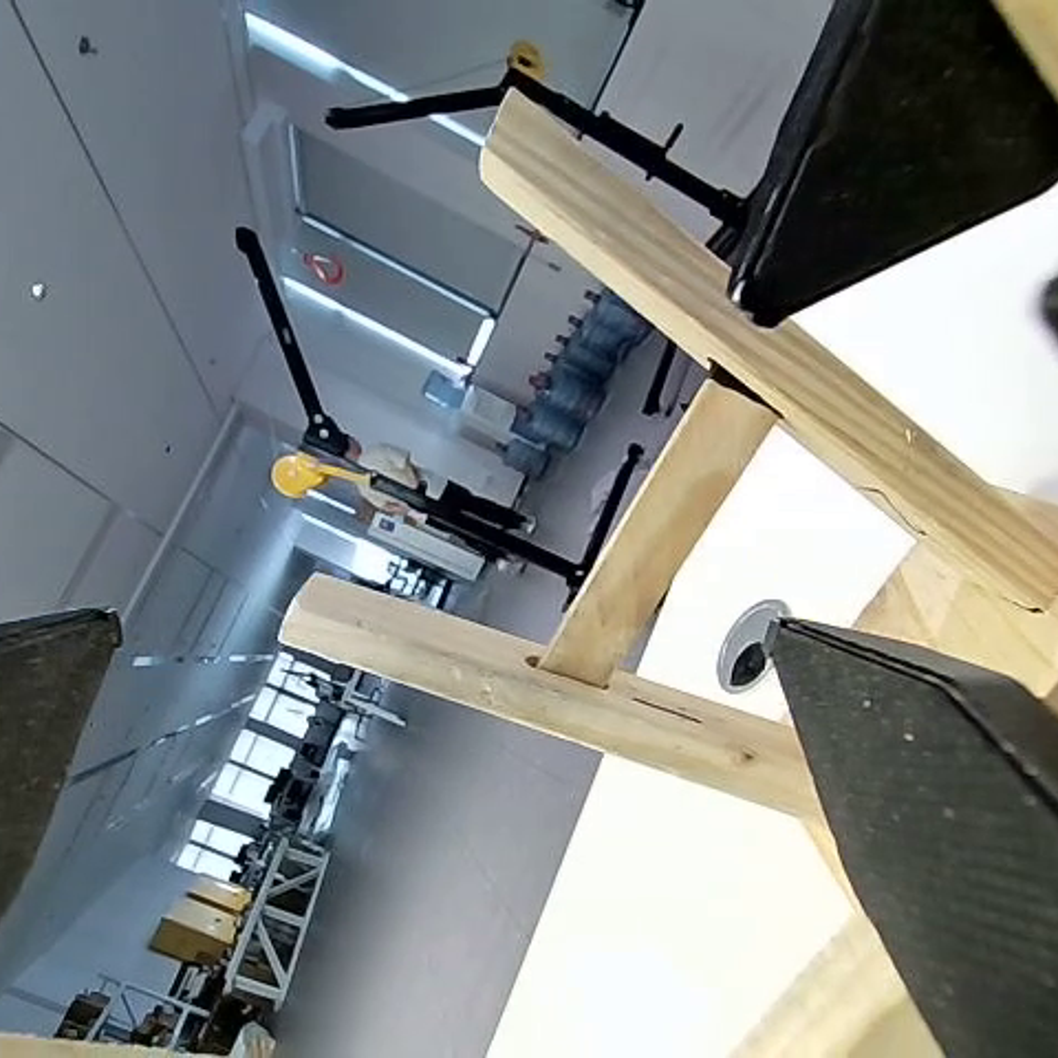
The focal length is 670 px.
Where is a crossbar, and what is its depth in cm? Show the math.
Position in the image: (638, 554)
Endpoints: (623, 519), (685, 558)
Size in the image = √((685 − 623)² + (558 − 519)²) = 73 px
Physical size ≈ 2.1 cm
Distance from the camera = focal length × physical size / size in the image = 670 × 2.1 / 73 = 19.3 cm
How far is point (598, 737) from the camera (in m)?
0.193
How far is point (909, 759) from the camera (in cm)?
6.7
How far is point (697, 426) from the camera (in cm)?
18.2
